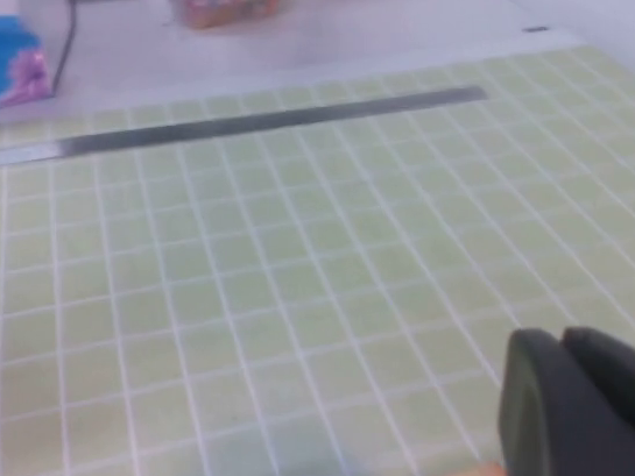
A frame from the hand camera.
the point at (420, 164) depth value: 636 millimetres
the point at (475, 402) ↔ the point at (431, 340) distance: 53 millimetres
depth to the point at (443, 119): 701 millimetres
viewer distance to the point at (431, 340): 469 millimetres
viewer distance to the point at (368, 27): 875 millimetres
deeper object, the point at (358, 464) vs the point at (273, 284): the point at (273, 284)
